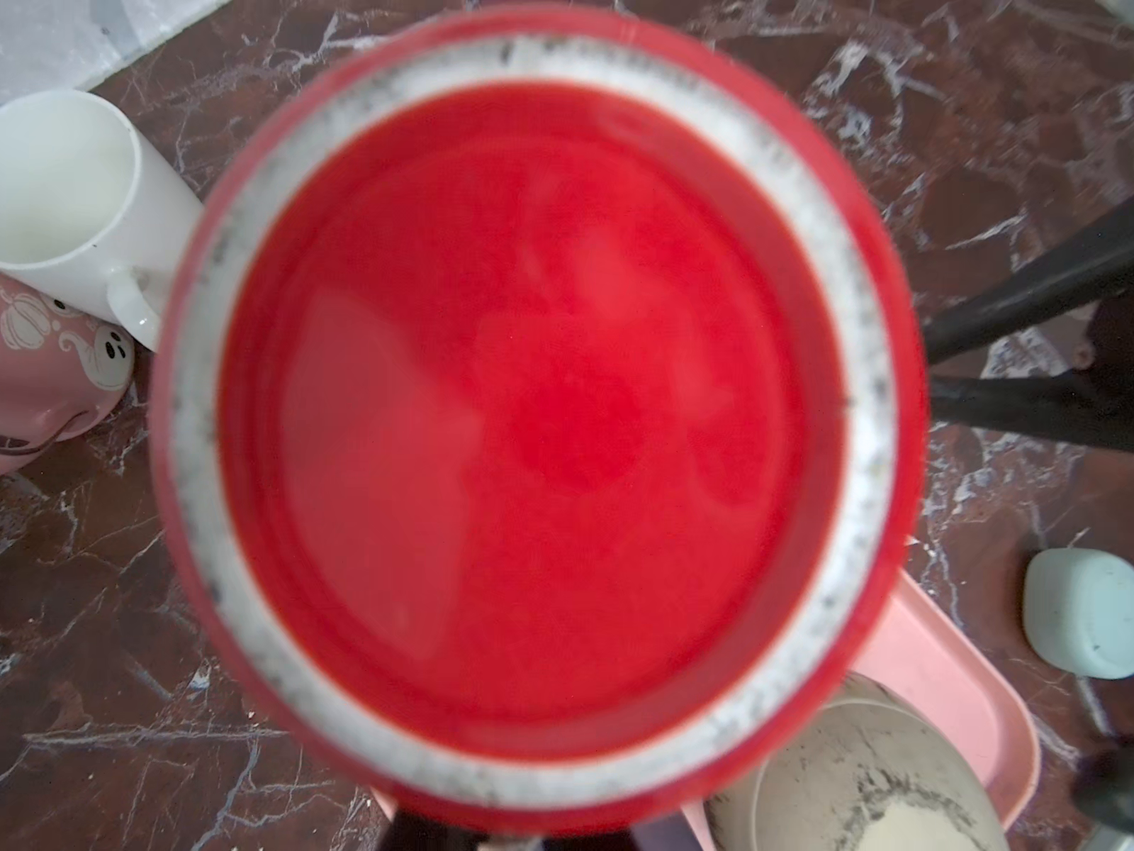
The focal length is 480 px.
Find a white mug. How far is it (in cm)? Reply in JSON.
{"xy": [67, 205], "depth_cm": 23.4}
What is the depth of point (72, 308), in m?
0.247
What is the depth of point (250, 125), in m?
0.328
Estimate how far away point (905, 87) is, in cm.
33.4
